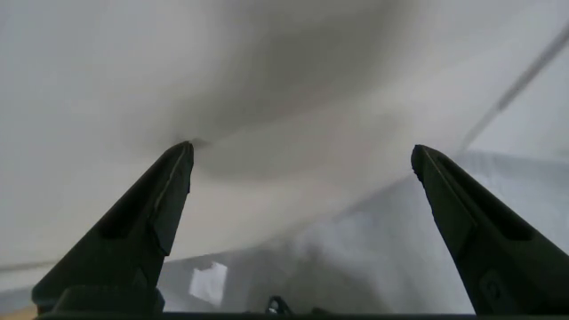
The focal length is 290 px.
[request] the depth at the spot at pixel (420,236)?
[reply] 60.9 cm.
[request] What depth does the camera see the spot at pixel (383,300) at?
[reply] 60.8 cm.
[request] Camera distance of the spot at pixel (536,94)?
[reply] 29.6 cm.
[request] What is the depth value of the spot at pixel (387,219)?
[reply] 64.1 cm.
[request] Let me know the depth of the spot at pixel (448,289).
[reply] 57.0 cm.
[request] Camera-to-spot at pixel (547,13) range?
[reply] 20.0 cm.
[request] Find the distance between the spot at pixel (345,218) and the camera.
[reply] 68.0 cm.
[request] For the log: distance between the spot at pixel (547,13) and the spot at pixel (448,289)?
[reply] 53.2 cm.
